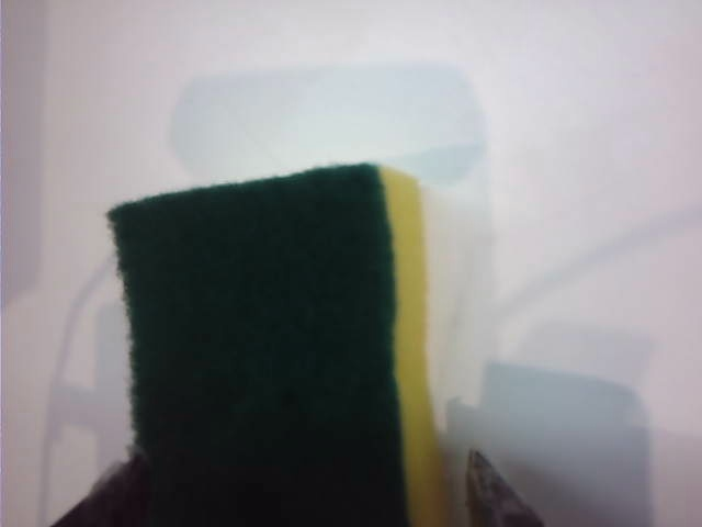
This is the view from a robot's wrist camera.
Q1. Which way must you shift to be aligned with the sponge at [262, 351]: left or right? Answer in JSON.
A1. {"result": "left"}

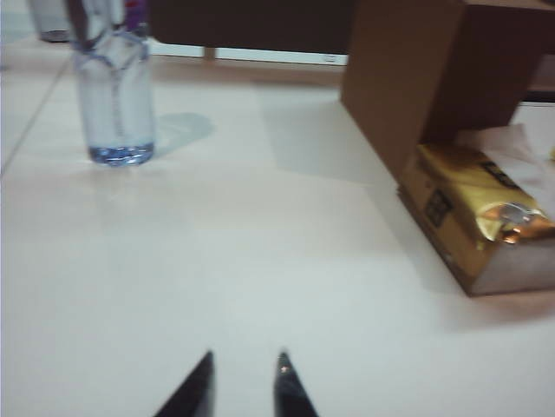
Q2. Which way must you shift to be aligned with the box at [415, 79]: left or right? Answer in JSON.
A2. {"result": "right"}

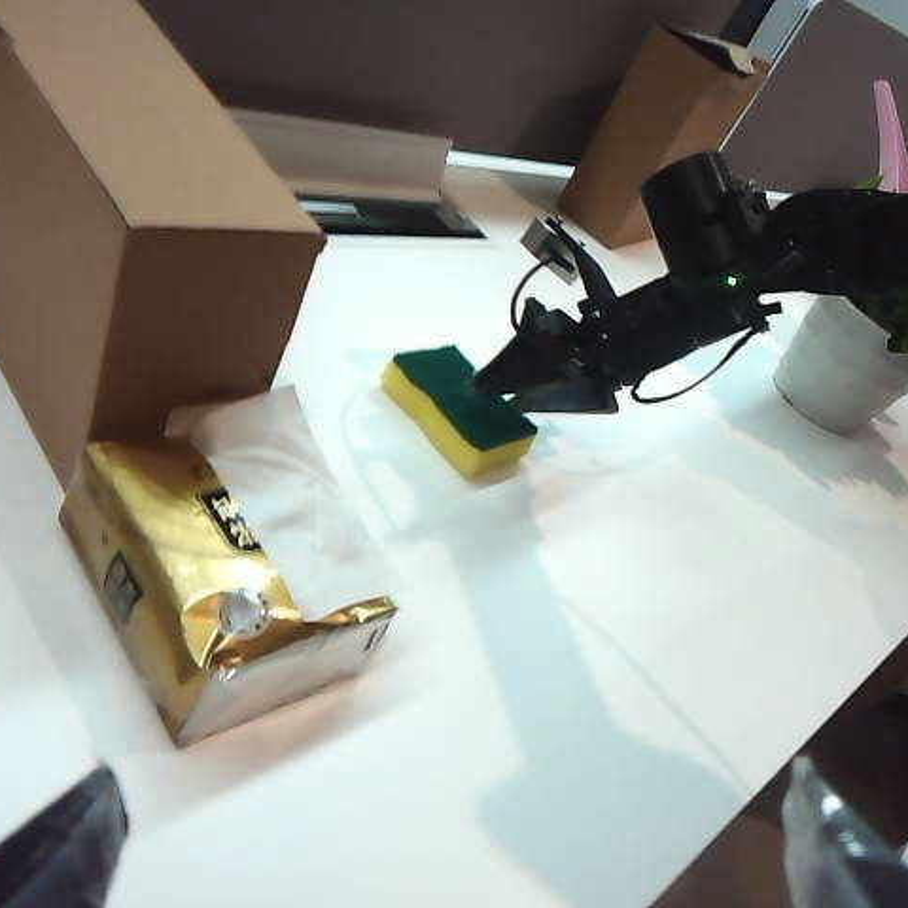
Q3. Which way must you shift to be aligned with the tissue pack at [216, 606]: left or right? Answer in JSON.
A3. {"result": "left"}

